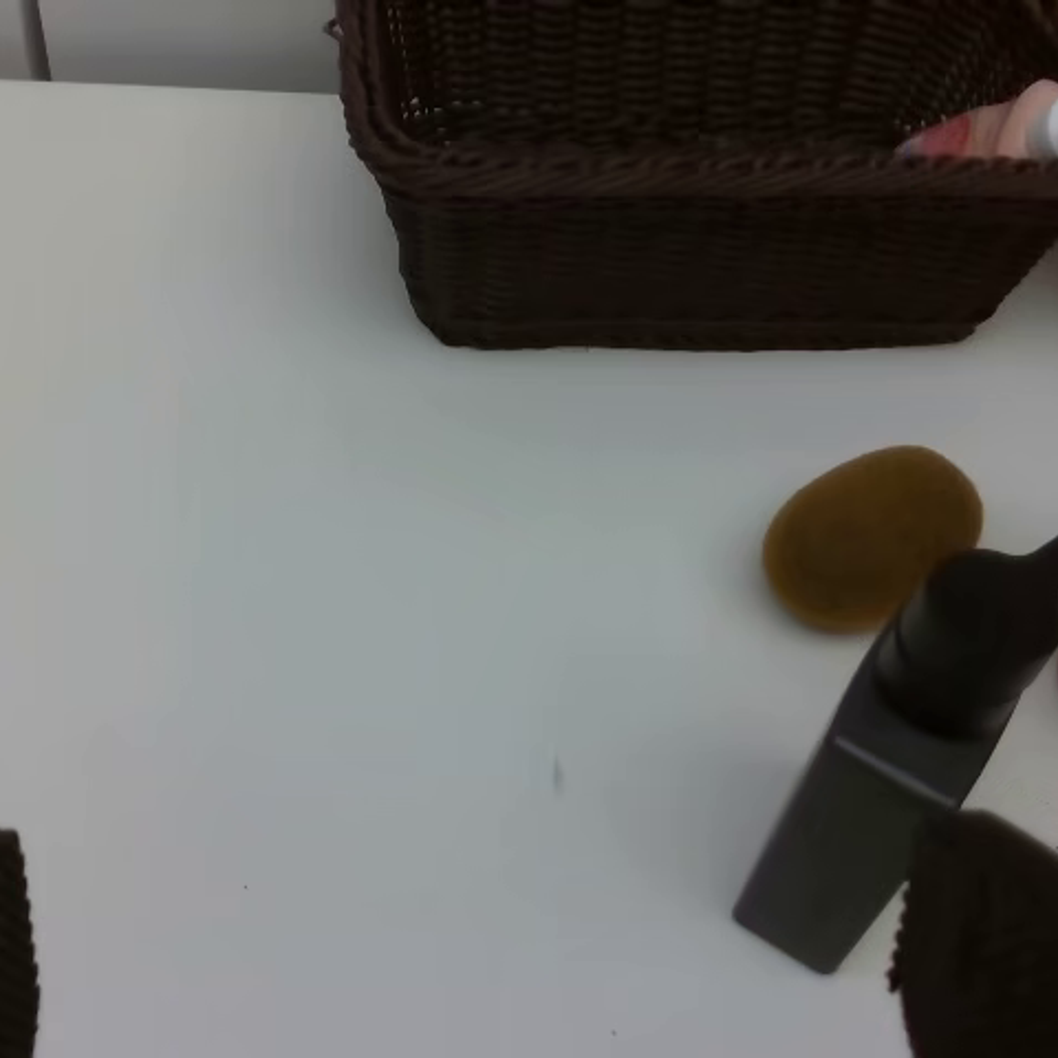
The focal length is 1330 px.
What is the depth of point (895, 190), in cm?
50.8
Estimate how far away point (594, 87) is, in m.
0.707
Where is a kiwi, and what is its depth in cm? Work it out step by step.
Pixel: (873, 536)
Edges: (784, 606), (949, 464)
Size in the image = sqrt((949 - 784)**2 + (606 - 464)**2) = 218 px
Actual size ~ 7.8 cm
Depth = focal length * actual size / size in the image = 1330 * 7.8 / 218 = 47.6 cm
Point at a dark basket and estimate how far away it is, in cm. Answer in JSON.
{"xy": [704, 221], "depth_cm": 53.6}
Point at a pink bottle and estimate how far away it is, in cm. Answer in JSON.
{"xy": [1012, 122], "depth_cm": 56.4}
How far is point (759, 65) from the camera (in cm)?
69.4
